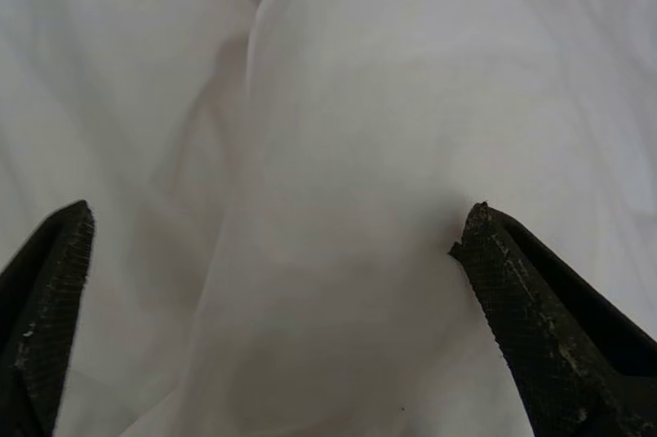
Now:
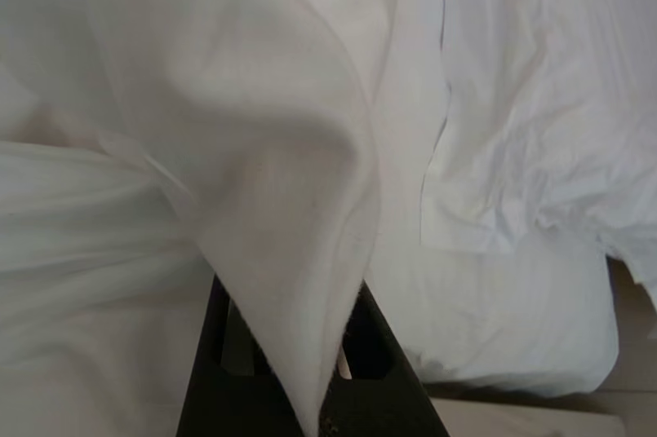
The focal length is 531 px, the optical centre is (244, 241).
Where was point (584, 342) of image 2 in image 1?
out of view
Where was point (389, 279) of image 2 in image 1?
out of view
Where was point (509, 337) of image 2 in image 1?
out of view
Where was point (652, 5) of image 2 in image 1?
out of view
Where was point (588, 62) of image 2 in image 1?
out of view
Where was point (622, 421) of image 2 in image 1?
out of view
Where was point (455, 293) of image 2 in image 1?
out of view
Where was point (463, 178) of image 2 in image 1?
out of view
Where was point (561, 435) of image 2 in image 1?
out of view
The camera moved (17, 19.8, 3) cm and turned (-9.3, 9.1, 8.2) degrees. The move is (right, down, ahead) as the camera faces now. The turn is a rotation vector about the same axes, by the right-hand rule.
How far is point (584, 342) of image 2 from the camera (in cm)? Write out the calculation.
Match in image 1: out of view, so can't triangulate
Depth by eye ≈ 58.5 cm
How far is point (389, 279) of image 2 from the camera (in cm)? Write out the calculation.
Match in image 1: out of view, so can't triangulate
Depth by eye ≈ 45.3 cm
